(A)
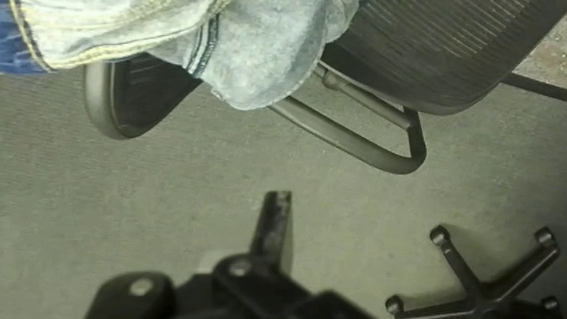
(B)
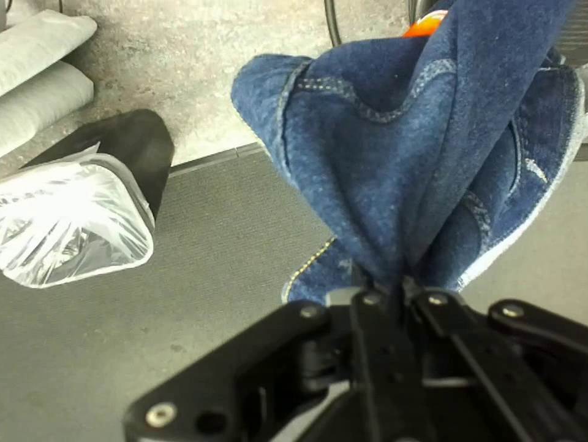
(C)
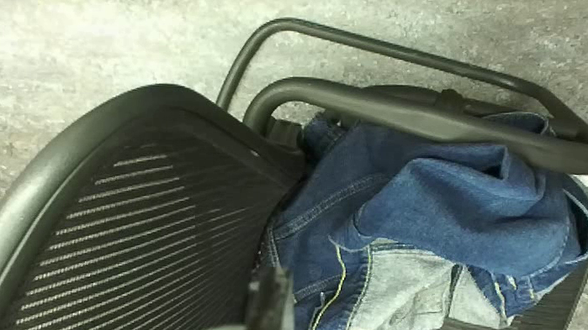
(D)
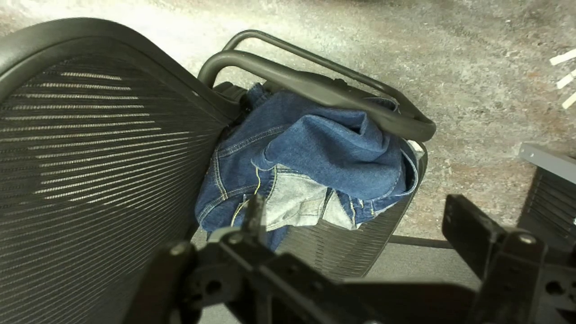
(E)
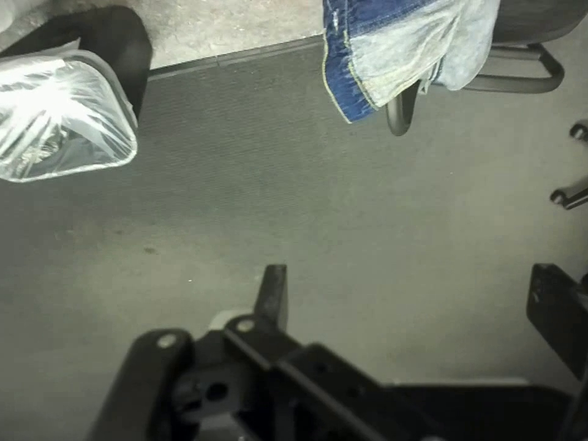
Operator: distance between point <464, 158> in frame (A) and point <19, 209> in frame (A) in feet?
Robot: I'd say 4.4 feet.
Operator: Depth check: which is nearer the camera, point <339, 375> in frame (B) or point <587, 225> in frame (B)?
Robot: The nearer one is point <339, 375> in frame (B).
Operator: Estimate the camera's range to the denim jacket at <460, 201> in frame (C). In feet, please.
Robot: Maybe 1.8 feet.
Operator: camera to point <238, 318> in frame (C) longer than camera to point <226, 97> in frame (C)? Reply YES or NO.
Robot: NO
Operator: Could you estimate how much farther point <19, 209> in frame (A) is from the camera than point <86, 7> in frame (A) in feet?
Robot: Around 4.7 feet, I think.
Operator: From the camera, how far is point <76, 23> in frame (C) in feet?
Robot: Somewhere near 4.1 feet.
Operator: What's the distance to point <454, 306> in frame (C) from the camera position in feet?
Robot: Around 2.6 feet.
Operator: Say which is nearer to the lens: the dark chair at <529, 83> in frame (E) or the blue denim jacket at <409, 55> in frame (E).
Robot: The blue denim jacket is nearer.
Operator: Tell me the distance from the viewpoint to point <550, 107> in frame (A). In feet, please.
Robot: Looks like 5.0 feet.
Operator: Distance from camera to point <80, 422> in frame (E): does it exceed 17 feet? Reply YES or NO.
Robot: NO
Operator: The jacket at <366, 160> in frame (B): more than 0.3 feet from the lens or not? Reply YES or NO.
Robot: YES
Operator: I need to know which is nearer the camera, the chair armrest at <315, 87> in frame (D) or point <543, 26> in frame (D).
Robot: The nearer one is the chair armrest at <315, 87> in frame (D).
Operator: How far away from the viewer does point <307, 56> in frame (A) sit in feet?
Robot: Around 1.6 feet.
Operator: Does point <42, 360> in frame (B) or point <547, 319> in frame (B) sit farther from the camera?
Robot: Point <42, 360> in frame (B).
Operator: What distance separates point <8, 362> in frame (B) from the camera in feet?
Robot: Somewhere near 6.7 feet.
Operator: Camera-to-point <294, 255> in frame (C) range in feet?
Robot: Somewhere near 2.4 feet.
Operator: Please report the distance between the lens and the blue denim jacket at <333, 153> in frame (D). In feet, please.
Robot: Depth: 1.5 feet.
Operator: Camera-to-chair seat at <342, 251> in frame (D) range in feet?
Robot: Looks like 2.8 feet.
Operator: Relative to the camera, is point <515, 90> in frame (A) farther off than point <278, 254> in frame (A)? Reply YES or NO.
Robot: YES
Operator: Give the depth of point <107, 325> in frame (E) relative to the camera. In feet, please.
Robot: It's roughly 8.2 feet from the lens.
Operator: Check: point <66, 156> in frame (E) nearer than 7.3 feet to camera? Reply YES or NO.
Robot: YES
